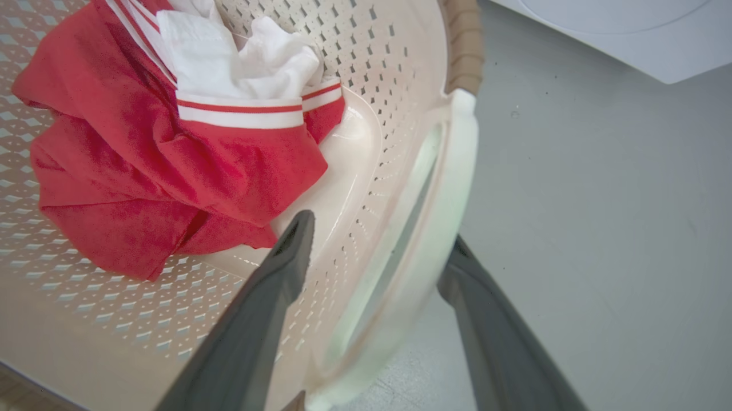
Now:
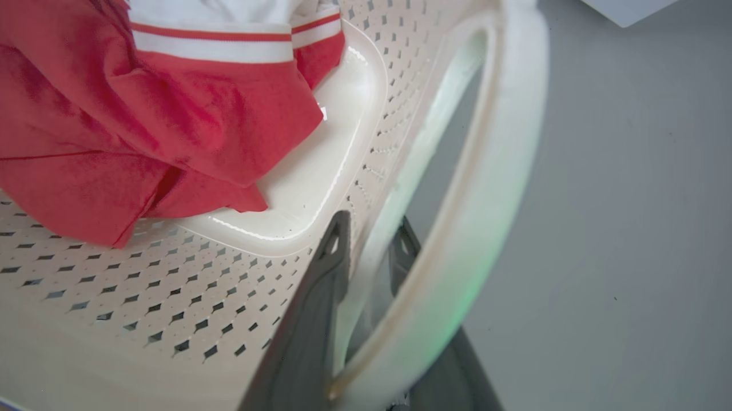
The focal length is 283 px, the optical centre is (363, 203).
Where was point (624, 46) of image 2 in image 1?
[668, 111]
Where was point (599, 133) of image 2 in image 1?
[648, 249]
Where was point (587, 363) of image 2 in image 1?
out of view
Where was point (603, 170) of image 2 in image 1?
[660, 305]
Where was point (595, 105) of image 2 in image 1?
[637, 206]
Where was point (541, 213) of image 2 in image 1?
[572, 387]
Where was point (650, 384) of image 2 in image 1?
out of view
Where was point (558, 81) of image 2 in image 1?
[574, 178]
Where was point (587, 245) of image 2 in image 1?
out of view
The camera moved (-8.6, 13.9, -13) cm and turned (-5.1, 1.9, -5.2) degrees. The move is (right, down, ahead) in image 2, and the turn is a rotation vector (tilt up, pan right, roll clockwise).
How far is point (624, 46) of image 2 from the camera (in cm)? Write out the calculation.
In image 1: (668, 111)
Lens distortion: too large to triangulate
Estimated depth: about 37.4 cm
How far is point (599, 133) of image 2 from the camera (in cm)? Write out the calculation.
In image 1: (648, 249)
Lens distortion: too large to triangulate
Estimated depth: about 38.3 cm
